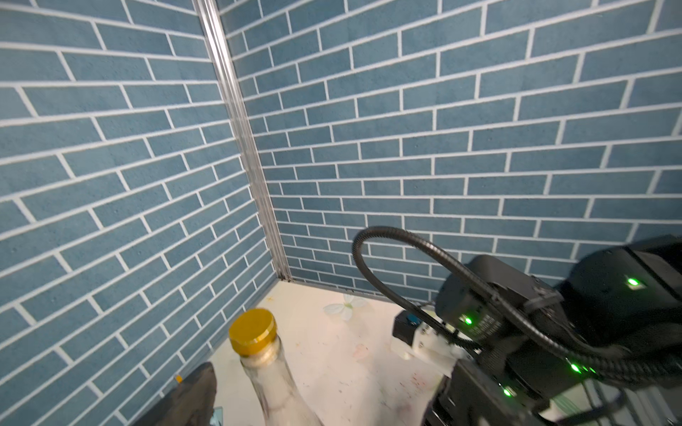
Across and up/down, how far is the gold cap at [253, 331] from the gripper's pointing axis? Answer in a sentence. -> Aligning the claw with the gold cap at [253, 331] in the gripper's frame takes 5.0 centimeters left and 3.2 centimeters down.
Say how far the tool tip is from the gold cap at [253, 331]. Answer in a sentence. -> The separation between the fingertips and the gold cap at [253, 331] measures 7.3 centimeters.
